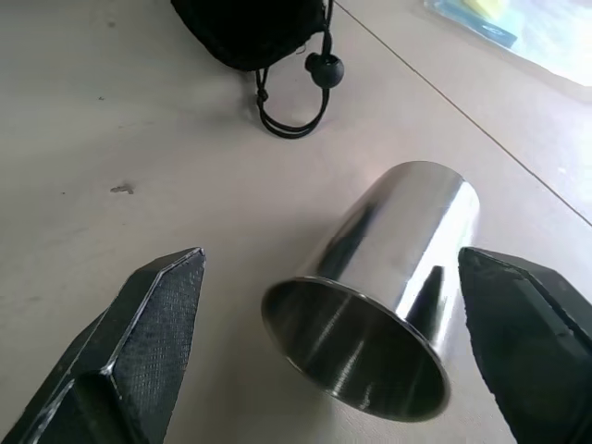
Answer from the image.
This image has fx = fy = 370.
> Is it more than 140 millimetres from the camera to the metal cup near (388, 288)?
No
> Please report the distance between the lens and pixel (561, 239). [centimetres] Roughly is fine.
20 centimetres
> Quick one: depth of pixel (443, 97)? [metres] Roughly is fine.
0.26 metres
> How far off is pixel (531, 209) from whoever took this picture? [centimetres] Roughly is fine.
21 centimetres
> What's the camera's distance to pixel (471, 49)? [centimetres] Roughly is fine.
30 centimetres
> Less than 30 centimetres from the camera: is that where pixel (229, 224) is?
Yes
